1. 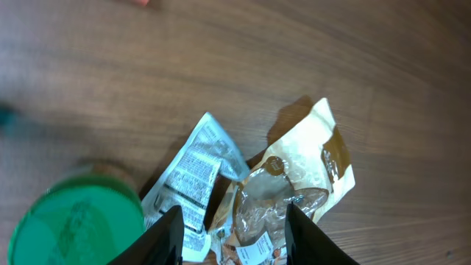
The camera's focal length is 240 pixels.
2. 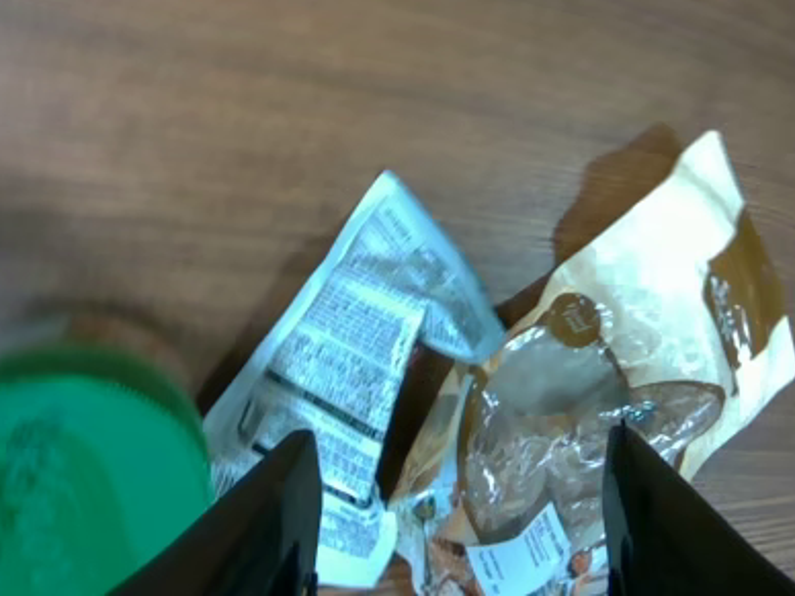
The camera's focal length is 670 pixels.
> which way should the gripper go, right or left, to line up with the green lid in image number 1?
left
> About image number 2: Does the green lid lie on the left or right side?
left
